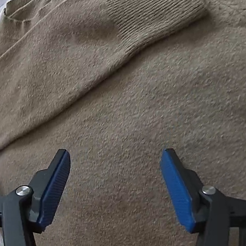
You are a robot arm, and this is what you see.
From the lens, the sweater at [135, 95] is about 14.3 centimetres away.
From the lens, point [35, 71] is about 19.2 centimetres away.
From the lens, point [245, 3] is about 10.2 centimetres away.
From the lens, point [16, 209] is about 6.3 centimetres away.
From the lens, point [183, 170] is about 9.2 centimetres away.
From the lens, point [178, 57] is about 12.9 centimetres away.
